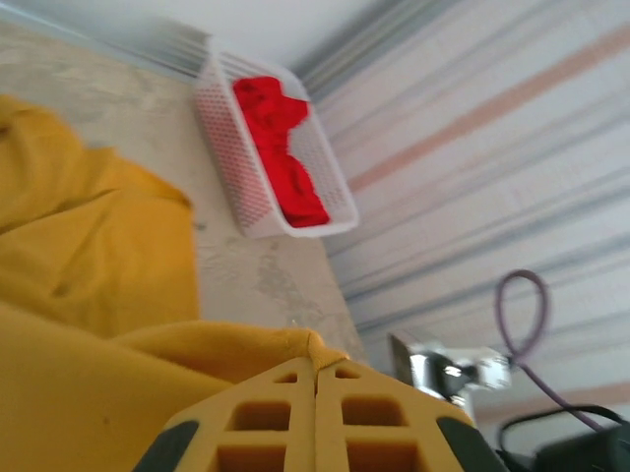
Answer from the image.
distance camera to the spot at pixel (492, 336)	71.7 centimetres
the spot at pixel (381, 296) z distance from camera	82.6 centimetres
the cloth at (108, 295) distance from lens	39.6 centimetres
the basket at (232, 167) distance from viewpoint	60.1 centimetres
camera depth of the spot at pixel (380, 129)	81.0 centimetres
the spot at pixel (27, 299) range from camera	33.5 centimetres
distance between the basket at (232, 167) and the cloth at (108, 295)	27.9 centimetres
